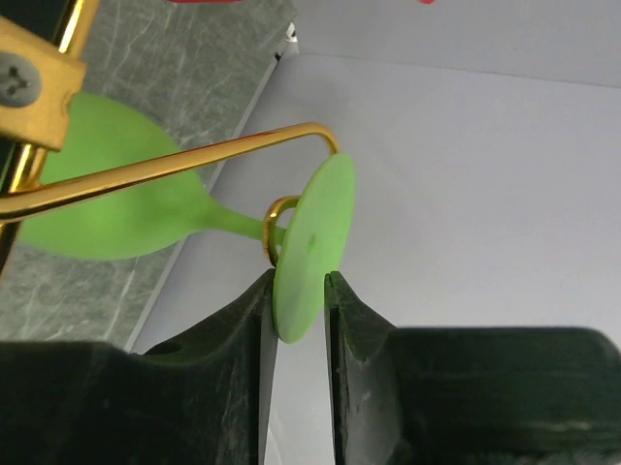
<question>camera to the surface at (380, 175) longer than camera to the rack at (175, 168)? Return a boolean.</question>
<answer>true</answer>
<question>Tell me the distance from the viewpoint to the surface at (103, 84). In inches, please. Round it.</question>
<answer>Roughly 13 in.</answer>
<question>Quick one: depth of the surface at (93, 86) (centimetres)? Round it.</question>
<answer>That's 33 cm.</answer>
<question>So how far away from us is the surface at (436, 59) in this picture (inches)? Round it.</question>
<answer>The camera is 18 in from the surface at (436, 59).</answer>
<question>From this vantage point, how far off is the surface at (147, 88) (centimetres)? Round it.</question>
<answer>Maybe 37 cm.</answer>
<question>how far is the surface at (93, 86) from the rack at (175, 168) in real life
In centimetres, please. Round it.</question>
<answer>Just about 31 cm.</answer>
